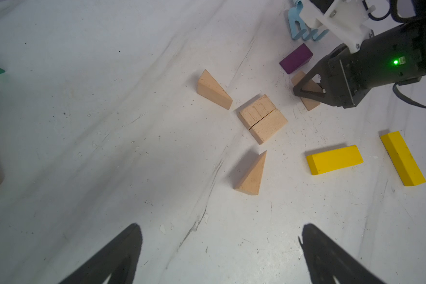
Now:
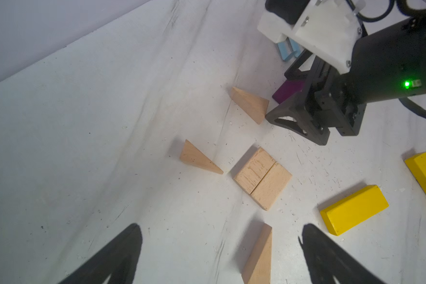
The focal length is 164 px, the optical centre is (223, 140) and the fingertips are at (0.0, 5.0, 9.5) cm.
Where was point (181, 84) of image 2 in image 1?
[204, 34]
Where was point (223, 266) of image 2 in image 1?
[219, 180]
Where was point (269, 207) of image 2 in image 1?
[265, 140]
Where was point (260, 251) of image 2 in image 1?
[254, 166]
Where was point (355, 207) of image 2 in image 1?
[335, 156]
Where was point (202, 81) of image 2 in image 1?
[223, 37]
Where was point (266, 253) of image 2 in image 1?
[259, 167]
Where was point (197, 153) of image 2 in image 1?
[213, 81]
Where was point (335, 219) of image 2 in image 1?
[318, 161]
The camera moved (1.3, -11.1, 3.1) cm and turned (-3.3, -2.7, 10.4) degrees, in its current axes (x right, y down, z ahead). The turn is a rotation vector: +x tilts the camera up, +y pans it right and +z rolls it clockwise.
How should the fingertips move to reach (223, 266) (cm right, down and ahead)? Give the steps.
In image 1: (219, 180)
Lens distortion: small
Corrected for the turn = (219, 180) rotated by (3.3, 2.7, -10.4) degrees = (233, 170)
Disparity in y = 170 - 266 = -96 px
Pixels from centre = 170 - 140 = 30 px
Depth = (focal length · move down - pixels from centre · move ahead) / disparity = (164 · (-11.1) - 30 · 3.1) / (-96) = (-1820.4 - 93) / (-96) = -1913.4 / (-96) = 19.9 cm
Right of the camera ≈ 0.0 cm
Down from the camera ≈ 14.4 cm
From the fingertips = (right, down, depth) - fingertips = (0.0, 14.4, 19.9) - (0.0, 5.0, 9.5) = (0.0, 9.4, 10.4) cm
Between the fingers? no
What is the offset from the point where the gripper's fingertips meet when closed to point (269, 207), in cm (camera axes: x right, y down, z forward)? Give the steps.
In image 1: (265, 140)
Lens distortion: small
Corrected for the turn = (265, 140) rotated by (3.3, 2.7, -10.4) degrees = (272, 122)
Disparity in y = 122 - 207 = -85 px
Pixels from centre = 122 - 140 = -18 px
Depth = (focal length · move down - pixels from centre · move ahead) / disparity = (164 · (-11.1) - (-18) · 3.1) / (-85) = (-1820.4 - (-55.8)) / (-85) = -1764.6 / (-85) = 20.8 cm
Right of the camera ≈ 5.8 cm
Down from the camera ≈ 7.9 cm
From the fingertips = (right, down, depth) - fingertips = (5.8, 7.9, 20.8) - (0.0, 5.0, 9.5) = (5.8, 2.9, 11.3) cm
Between the fingers? no
